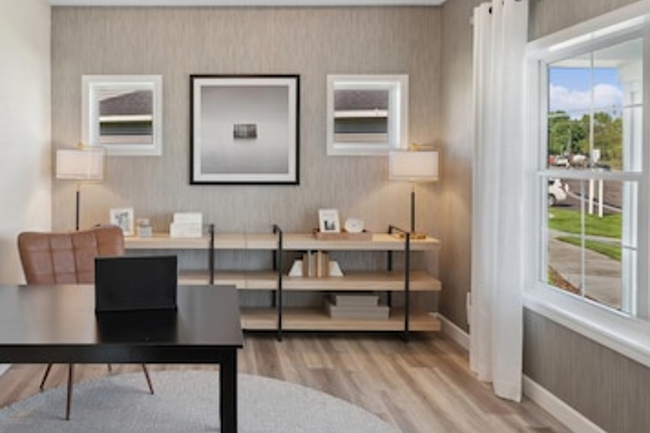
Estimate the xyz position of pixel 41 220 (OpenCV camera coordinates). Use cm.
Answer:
(-214, 3, 403)

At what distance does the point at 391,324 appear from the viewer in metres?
4.23

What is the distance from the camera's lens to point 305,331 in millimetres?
4342

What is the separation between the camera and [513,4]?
313 centimetres

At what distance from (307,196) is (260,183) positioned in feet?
1.29

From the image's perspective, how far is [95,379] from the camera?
10.7 feet

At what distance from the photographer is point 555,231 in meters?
3.32

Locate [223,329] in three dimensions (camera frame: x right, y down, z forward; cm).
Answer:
(-37, 40, 203)

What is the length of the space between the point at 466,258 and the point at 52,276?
2747mm

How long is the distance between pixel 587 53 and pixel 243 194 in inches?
101

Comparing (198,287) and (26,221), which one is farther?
(26,221)

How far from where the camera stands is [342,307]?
166 inches

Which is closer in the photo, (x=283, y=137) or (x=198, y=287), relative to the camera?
(x=198, y=287)

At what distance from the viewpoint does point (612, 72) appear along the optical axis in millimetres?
2795

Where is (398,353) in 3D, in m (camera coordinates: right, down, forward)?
(0.50, 0.94, 4.02)

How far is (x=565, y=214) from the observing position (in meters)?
3.22

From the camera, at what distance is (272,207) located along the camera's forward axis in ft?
14.6

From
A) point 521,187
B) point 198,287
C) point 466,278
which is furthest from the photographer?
point 466,278

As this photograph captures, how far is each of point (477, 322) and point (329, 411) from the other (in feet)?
3.75

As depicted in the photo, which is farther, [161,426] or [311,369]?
[311,369]

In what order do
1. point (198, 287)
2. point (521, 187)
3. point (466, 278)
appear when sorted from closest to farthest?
point (198, 287), point (521, 187), point (466, 278)

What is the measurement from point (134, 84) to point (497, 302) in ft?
10.1

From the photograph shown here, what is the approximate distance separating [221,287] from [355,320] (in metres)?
1.79
